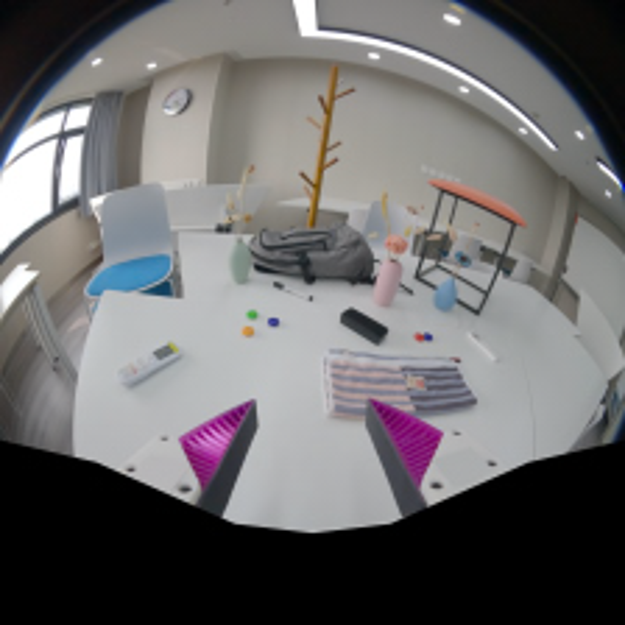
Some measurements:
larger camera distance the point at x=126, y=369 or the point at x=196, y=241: the point at x=196, y=241
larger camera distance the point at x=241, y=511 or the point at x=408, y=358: the point at x=408, y=358
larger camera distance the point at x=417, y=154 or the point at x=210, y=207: the point at x=417, y=154
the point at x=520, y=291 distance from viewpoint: 1258 millimetres
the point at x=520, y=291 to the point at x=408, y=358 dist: 1441 millimetres
